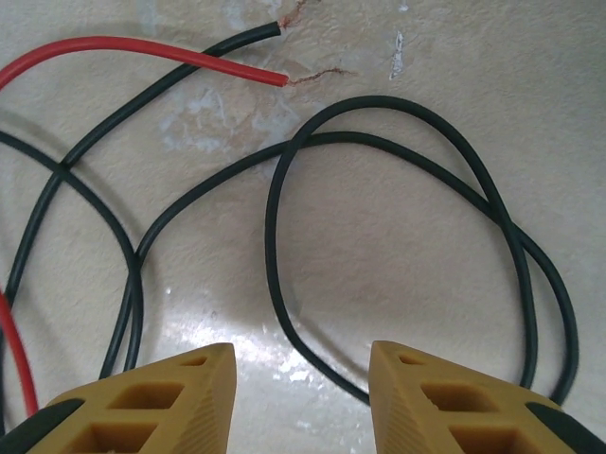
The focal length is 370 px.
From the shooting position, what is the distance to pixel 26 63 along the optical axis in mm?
101

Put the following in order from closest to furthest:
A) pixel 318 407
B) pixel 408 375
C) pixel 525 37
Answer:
1. pixel 408 375
2. pixel 525 37
3. pixel 318 407

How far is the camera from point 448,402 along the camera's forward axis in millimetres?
74

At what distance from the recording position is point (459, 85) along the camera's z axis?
0.336ft

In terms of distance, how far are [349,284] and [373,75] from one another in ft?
0.200

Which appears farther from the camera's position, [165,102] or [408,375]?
[165,102]

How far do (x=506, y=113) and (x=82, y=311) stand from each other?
142mm

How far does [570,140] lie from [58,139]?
0.148 m

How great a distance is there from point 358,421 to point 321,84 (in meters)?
0.106

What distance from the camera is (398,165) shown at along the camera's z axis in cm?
10.7

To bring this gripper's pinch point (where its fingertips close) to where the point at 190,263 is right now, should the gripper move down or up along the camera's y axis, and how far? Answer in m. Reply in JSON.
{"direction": "up", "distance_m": 0.022}

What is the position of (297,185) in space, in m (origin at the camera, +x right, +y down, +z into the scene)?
(-0.001, -0.011, 0.109)

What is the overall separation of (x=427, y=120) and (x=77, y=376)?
0.138 metres

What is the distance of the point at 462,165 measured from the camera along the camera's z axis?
4.17 inches

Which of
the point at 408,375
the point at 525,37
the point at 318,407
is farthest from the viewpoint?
the point at 318,407

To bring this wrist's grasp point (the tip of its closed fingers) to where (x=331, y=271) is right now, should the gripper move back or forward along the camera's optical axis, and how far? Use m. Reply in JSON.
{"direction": "forward", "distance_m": 0.020}

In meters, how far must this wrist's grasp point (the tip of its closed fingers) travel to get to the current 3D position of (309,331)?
0.023

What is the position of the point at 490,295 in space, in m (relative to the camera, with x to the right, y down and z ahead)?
(0.057, 0.021, 0.112)

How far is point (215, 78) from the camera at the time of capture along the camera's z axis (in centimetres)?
10.5

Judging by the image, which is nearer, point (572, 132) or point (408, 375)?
point (408, 375)

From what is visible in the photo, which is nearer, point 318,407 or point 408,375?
point 408,375

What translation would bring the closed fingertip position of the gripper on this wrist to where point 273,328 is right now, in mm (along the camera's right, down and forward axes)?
(-9, -1, 24)

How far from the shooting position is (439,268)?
0.111 meters

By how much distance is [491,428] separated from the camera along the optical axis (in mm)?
59

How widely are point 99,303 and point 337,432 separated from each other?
0.290 ft

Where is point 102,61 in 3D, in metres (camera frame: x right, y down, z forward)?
(-0.057, -0.047, 0.106)

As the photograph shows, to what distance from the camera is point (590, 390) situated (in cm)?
11.6
